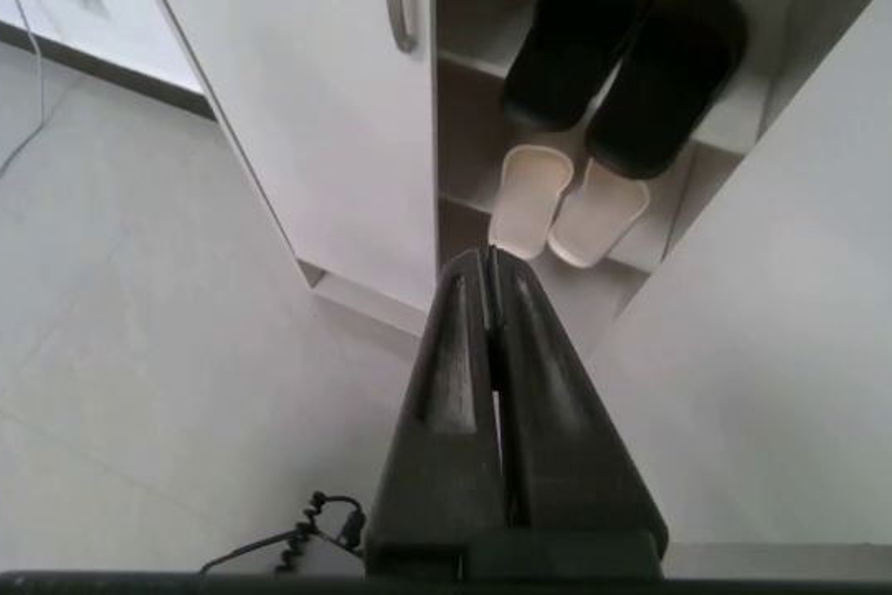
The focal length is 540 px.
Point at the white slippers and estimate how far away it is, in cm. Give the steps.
Pixel: (572, 202)
Edge pixels: (565, 197), (624, 233)
Apparent span = sqrt((624 - 565)^2 + (233 - 197)^2) = 69 px
Actual span ≈ 9.2 cm
Distance from the camera = focal length * actual span / apparent span = 540 * 9.2 / 69 = 72.0 cm
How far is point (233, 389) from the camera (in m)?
1.062
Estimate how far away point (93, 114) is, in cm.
132.1
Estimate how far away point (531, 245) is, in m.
0.694
